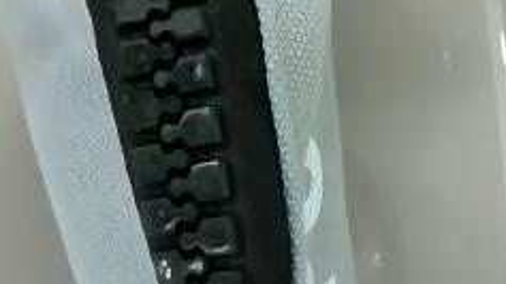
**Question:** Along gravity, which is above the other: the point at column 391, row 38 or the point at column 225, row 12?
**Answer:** The point at column 225, row 12 is higher.

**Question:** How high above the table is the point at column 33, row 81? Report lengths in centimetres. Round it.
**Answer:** Its height is 4 centimeters.

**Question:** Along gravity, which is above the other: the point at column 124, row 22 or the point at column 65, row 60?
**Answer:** It's the point at column 124, row 22.

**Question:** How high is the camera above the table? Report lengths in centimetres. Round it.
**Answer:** The camera is at 21 centimeters.

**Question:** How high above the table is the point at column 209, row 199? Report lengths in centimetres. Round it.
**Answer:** It's 10 centimeters up.

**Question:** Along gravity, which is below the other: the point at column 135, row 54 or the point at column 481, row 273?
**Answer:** The point at column 481, row 273 is lower.

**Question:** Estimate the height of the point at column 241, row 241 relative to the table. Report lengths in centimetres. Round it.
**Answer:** It's 11 centimeters up.

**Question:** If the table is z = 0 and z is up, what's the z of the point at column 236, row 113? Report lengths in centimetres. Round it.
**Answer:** It's 10 centimeters up.

